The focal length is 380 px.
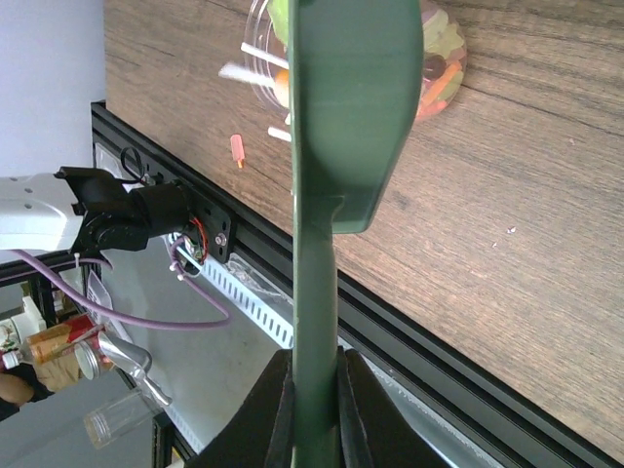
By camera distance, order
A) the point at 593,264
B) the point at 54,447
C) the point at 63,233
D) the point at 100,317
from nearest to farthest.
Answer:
the point at 593,264 < the point at 63,233 < the point at 100,317 < the point at 54,447

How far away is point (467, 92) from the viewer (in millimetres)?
244

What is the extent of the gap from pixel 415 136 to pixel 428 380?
19.7cm

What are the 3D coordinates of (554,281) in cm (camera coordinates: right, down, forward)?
(15.3, 3.0, 23.6)

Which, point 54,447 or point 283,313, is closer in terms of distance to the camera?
point 283,313

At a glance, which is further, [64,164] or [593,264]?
[64,164]

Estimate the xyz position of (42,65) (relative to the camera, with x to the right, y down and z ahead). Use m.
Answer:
(-0.402, -0.252, 0.564)

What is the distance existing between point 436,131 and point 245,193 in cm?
22.5

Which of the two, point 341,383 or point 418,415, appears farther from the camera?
point 418,415

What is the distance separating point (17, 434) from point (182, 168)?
126.69 inches

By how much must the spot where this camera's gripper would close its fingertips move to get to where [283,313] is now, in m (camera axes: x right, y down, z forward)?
(-0.031, 0.053, 0.324)

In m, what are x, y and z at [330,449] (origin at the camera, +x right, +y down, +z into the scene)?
(0.004, 0.041, 0.071)

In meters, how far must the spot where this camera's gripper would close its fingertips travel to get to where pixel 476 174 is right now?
0.206

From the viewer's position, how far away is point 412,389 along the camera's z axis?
0.326 meters

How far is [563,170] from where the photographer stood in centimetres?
22.0

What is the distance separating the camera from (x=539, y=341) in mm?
251

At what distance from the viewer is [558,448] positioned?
0.846ft

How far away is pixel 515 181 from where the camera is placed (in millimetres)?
238

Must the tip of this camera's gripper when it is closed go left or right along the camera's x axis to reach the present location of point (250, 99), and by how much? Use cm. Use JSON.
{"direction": "left", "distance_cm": 6.2}

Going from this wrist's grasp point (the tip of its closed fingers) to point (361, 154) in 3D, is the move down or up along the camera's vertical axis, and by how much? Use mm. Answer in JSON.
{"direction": "up", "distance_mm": 53}

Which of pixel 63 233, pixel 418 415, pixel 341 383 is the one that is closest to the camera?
pixel 341 383

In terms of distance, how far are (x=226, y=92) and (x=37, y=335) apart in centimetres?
73.0

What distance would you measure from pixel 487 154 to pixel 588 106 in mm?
57

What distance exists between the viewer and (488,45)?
230 mm

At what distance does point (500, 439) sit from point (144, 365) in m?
0.613

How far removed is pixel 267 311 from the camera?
0.438 meters

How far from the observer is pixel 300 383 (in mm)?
75
